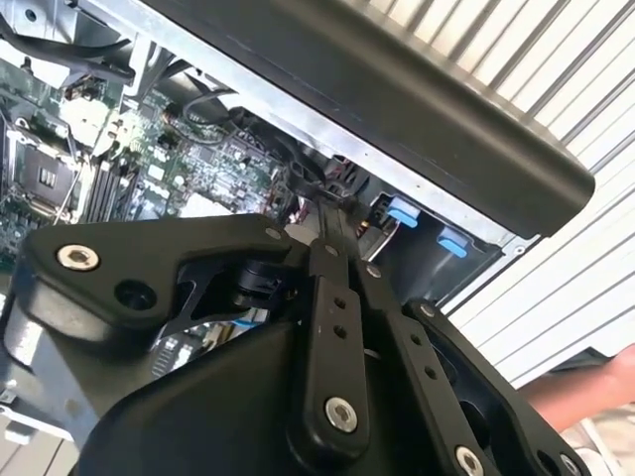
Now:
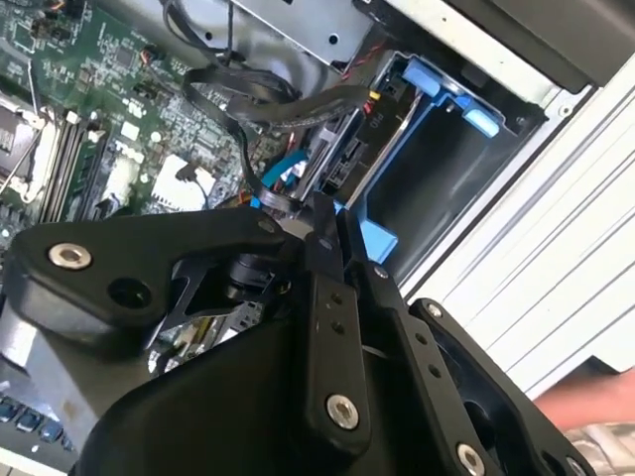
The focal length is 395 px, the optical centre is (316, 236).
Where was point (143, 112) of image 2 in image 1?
[167, 157]
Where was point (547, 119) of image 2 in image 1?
[504, 254]
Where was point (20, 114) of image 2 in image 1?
[59, 158]
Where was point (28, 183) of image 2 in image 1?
[70, 212]
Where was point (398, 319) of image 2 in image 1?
on the gripper
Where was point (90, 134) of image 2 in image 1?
[122, 180]
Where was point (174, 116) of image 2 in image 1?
[194, 161]
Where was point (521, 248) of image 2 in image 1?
[510, 272]
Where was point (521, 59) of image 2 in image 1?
[482, 215]
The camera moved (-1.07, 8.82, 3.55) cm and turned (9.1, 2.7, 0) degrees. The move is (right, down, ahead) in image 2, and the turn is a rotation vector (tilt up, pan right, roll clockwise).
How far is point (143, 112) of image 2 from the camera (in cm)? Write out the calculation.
Match in image 1: (167, 157)
Lens distortion: small
Without the rotation = (167, 157) rotated by (-9.1, -2.7, 0) degrees = (148, 220)
Parallax in y = 220 − 112 = 108 px
Pixels from centre = 220 − 236 = -16 px
Depth = (focal length × move down − pixels from centre × move ahead) / parallax = (395 × 8.82 − (-16) × 3.55) / 108 = (3483.9 − (-56.8)) / 108 = 3540.7 / 108 = 32.8 cm
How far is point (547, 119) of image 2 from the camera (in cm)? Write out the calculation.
Match in image 1: (504, 254)
Lens distortion: small
Without the rotation = (504, 254) rotated by (-9.1, -2.7, 0) degrees = (485, 317)
Parallax in y = 317 − 119 = 198 px
Pixels from centre = 317 − 236 = 81 px
Depth = (focal length × move down − pixels from centre × move ahead) / parallax = (395 × 8.82 − 81 × 3.55) / 198 = (3483.9 − 287.55) / 198 = 3196.35 / 198 = 16.1 cm
